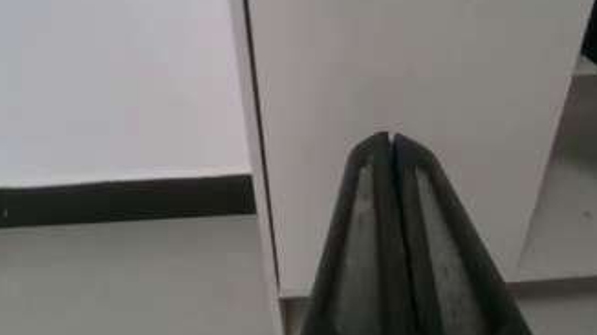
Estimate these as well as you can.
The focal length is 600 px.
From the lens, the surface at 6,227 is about 0.812 m away.
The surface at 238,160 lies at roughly 0.765 m from the camera.
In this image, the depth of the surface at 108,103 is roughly 0.713 m.
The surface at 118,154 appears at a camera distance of 0.758 m.
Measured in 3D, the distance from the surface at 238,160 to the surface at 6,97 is 0.272 m.
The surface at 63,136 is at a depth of 0.739 m.
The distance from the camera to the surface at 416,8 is 0.373 m.
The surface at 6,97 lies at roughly 0.706 m from the camera.
